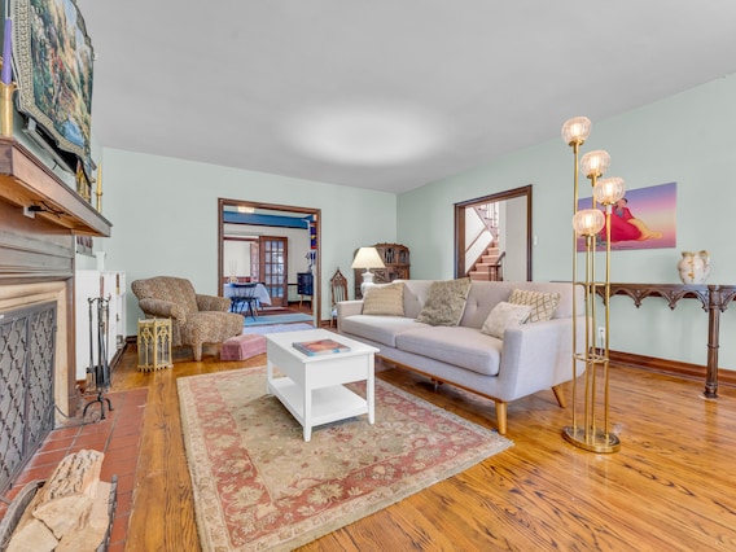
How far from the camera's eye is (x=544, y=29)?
2.16 metres

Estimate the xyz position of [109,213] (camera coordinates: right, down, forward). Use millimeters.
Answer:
(-3230, -789, 4476)

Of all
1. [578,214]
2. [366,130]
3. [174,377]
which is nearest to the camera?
[578,214]

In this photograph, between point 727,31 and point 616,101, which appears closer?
point 727,31

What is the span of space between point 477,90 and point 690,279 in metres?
2.39

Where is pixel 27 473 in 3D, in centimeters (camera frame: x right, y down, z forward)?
(-156, 91, 166)

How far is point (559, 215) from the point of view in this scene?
12.9ft

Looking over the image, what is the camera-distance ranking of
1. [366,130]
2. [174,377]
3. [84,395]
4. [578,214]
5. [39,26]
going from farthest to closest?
[366,130] → [174,377] → [84,395] → [578,214] → [39,26]

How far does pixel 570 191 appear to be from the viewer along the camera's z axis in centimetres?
377

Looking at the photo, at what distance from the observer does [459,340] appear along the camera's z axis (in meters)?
2.32

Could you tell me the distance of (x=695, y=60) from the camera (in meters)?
2.48

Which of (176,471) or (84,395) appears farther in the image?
(84,395)

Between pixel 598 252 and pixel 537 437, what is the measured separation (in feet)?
8.05

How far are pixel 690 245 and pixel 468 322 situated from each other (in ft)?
6.83

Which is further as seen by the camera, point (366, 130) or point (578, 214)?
point (366, 130)

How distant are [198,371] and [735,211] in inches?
192

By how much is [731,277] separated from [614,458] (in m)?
2.20

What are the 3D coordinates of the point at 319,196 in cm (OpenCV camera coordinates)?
(-82, -136, 593)

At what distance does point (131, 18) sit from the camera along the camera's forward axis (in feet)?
7.13

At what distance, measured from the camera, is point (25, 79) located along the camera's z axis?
1.32 meters

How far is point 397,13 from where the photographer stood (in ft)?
6.79

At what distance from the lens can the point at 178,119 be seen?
11.7 feet

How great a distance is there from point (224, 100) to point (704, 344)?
474 centimetres
